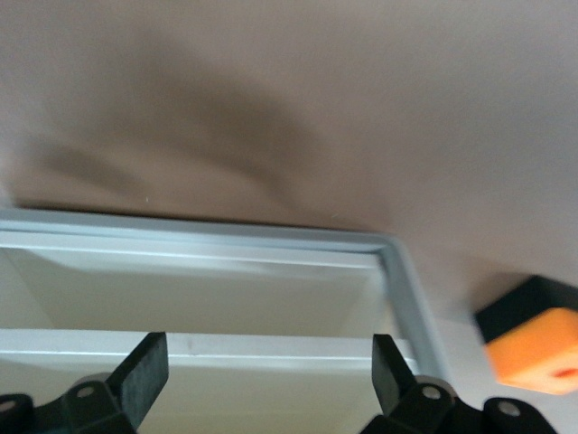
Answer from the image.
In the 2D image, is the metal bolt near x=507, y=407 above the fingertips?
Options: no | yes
no
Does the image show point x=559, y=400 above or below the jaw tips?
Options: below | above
below
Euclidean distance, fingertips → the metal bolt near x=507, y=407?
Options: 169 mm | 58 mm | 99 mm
99 mm
